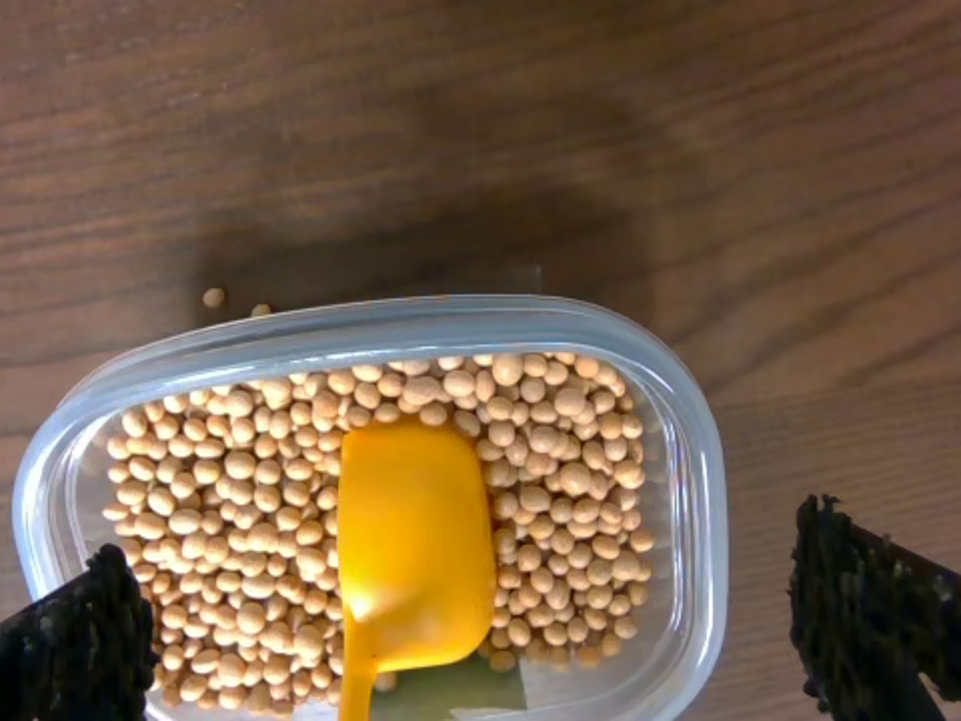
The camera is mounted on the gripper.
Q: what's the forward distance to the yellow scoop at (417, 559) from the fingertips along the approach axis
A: 2.0 in.
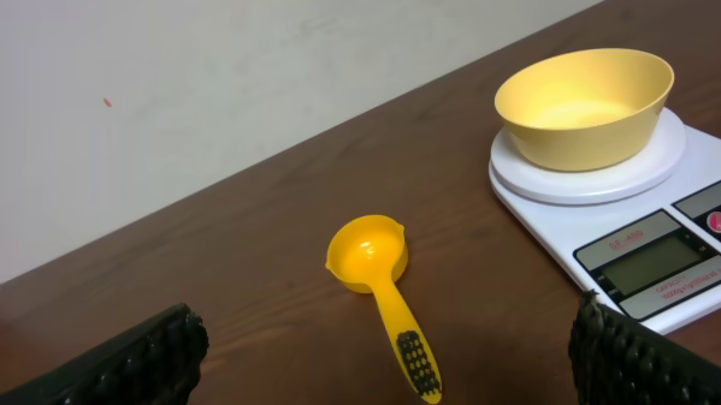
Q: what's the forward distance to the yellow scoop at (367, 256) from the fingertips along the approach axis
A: 7.6 in.
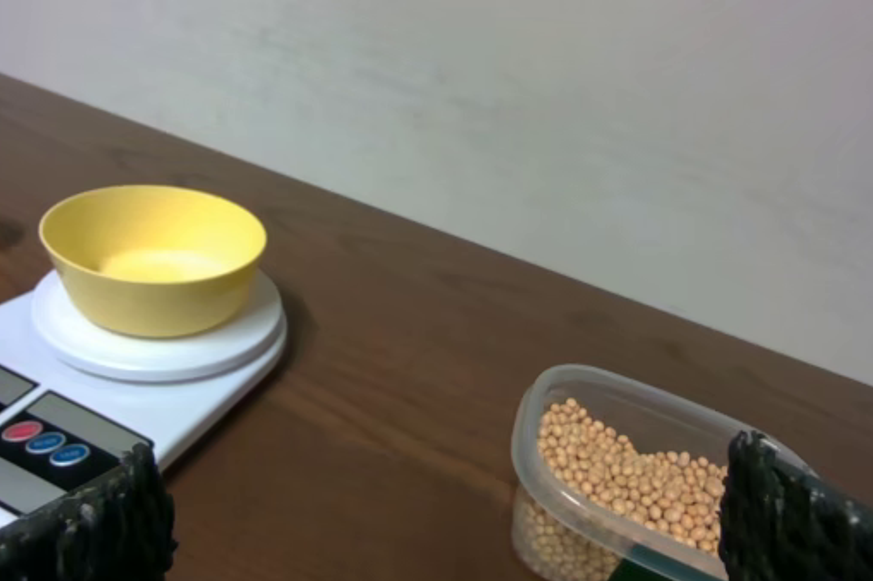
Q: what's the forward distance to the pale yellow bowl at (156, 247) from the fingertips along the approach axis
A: 10.5 in.
